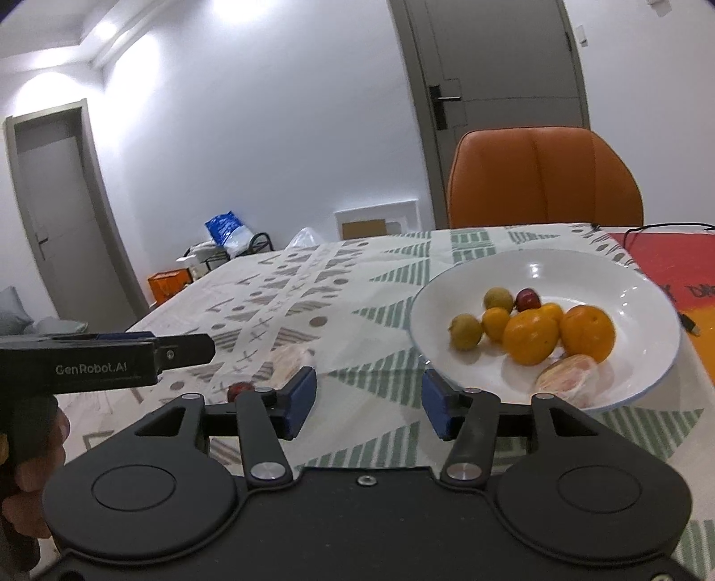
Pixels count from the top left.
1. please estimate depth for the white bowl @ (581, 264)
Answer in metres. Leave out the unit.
0.26
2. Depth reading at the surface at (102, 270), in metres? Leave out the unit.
2.06
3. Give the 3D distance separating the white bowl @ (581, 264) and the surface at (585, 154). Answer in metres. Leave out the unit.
0.55
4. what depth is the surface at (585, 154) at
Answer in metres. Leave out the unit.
0.60
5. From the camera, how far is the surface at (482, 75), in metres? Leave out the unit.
1.27
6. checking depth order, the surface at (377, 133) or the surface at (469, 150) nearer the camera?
surface at (469, 150)
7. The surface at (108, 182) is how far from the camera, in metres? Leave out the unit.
1.96
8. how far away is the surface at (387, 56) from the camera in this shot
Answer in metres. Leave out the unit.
1.34
